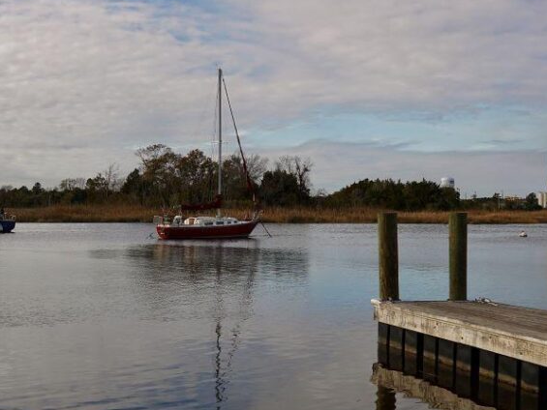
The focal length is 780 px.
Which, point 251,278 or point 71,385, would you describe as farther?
point 251,278

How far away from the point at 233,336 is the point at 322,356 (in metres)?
2.51

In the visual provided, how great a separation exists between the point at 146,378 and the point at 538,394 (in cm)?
571

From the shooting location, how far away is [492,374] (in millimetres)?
11482

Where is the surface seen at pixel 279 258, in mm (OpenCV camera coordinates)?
(266, 2549, 36714)

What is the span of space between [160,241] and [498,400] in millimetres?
43867

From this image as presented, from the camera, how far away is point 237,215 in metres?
71.4

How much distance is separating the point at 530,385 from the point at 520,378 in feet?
0.72

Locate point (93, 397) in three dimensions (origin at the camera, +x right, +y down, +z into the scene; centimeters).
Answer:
(-253, 271, 1076)

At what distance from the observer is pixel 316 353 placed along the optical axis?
45.8 feet

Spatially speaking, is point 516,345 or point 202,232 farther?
point 202,232

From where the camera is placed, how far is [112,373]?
12207 millimetres

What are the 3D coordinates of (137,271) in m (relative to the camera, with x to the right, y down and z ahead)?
(-5.36, 2.63, 30.51)

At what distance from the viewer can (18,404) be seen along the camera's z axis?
10330 mm

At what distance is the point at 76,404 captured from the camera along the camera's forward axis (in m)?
10.4

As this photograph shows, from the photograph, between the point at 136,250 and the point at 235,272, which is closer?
the point at 235,272

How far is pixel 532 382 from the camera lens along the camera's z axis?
10.6 meters

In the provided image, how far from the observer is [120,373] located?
1220cm

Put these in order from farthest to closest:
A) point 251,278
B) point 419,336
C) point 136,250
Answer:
point 136,250
point 251,278
point 419,336

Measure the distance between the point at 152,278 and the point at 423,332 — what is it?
16353 millimetres

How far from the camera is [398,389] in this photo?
460 inches

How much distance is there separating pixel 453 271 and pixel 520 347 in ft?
17.5

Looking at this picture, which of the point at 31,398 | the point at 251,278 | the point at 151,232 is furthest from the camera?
the point at 151,232
